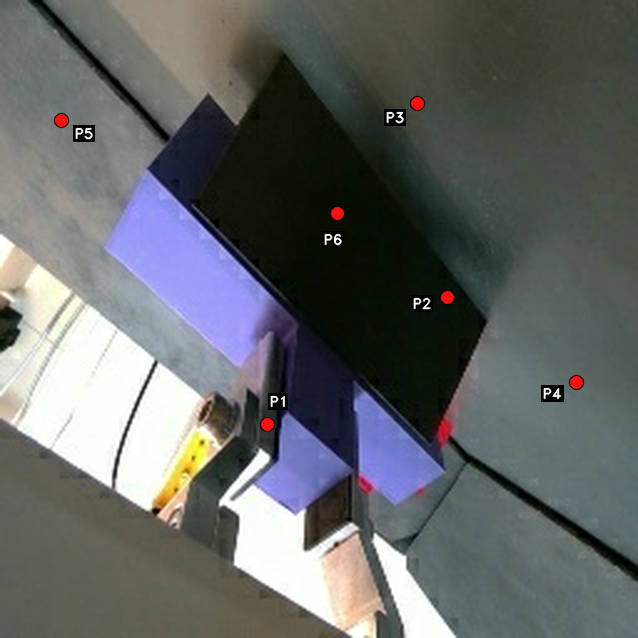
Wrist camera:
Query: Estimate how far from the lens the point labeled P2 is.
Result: 6.5 in.
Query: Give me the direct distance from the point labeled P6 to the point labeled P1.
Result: 2.5 in.
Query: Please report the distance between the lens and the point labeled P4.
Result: 6.2 in.
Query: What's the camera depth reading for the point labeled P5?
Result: 12.7 in.
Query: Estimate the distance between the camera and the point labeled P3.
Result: 4.1 in.
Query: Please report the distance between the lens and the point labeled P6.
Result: 5.6 in.
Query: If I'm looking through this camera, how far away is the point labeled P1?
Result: 4.5 in.
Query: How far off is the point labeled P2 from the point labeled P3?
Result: 3.0 in.
